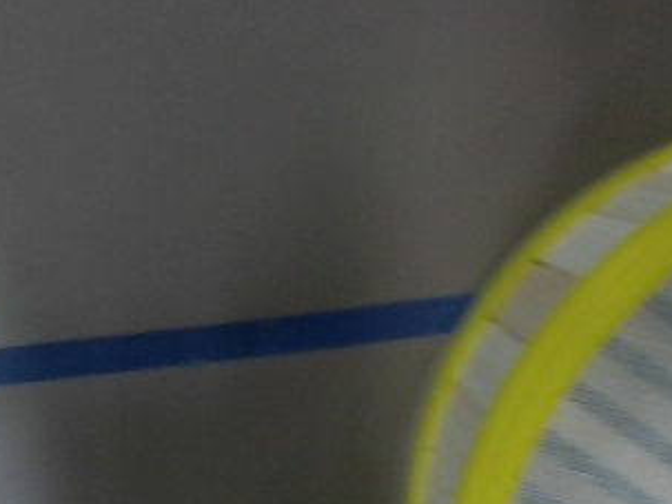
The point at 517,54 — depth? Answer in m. 0.266 m.
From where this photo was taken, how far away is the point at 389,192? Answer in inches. 10.5 in.
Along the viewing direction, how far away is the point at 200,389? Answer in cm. 26.8 cm.
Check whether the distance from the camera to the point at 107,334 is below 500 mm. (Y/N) Y.
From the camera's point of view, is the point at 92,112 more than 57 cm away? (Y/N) N.
